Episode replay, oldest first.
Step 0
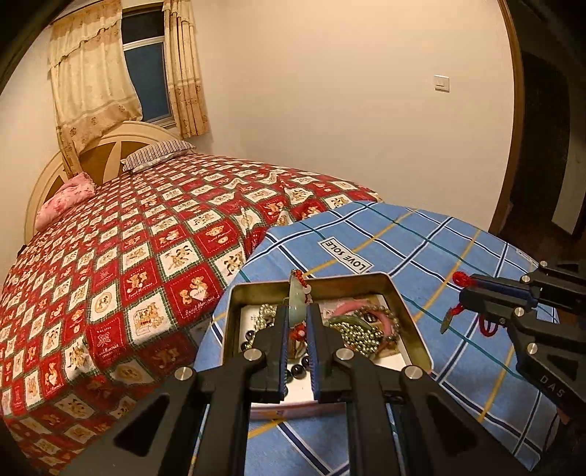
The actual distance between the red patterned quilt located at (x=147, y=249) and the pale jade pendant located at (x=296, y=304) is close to 44.9 cm.
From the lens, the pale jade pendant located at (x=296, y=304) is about 12.5 cm away.
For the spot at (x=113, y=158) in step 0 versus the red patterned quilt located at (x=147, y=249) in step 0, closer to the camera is the red patterned quilt located at (x=147, y=249) in step 0.
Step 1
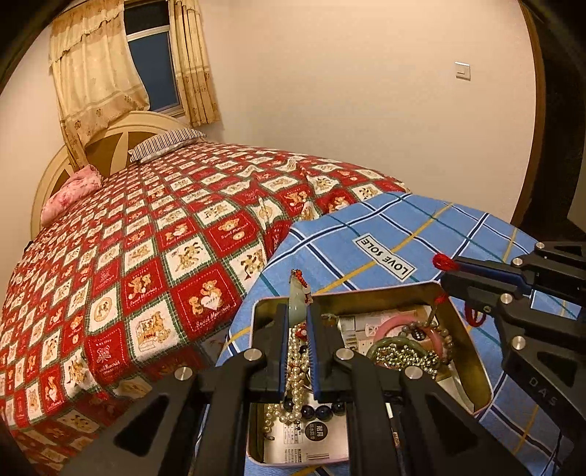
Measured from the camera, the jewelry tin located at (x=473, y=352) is 14.0 cm away.
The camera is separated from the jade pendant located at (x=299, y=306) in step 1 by 12.1 cm.
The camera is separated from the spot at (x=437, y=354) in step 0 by 21.2 cm.
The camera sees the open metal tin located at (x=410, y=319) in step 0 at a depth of 21.3 cm.
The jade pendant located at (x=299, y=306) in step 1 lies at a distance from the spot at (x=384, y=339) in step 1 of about 11.3 cm.
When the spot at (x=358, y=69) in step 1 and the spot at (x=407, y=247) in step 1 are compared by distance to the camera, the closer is the spot at (x=407, y=247) in step 1.
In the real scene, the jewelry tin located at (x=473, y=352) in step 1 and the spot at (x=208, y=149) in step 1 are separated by 137.2 cm, point to point.
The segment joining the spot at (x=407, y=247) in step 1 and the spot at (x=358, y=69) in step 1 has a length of 139.9 cm.
